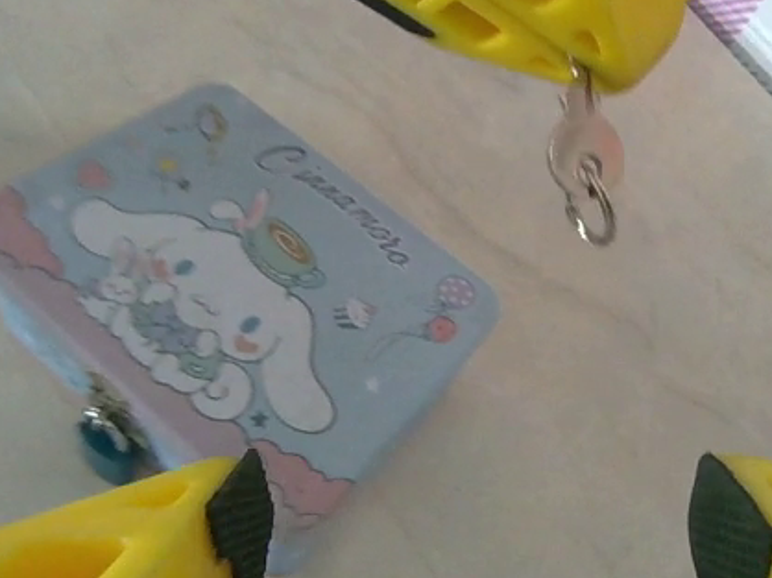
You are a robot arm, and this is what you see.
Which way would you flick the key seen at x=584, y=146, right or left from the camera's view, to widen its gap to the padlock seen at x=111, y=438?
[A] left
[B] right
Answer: B
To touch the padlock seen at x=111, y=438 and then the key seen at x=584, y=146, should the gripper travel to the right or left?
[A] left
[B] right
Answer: B
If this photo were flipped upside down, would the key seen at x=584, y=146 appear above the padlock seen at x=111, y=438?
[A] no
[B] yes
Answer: A
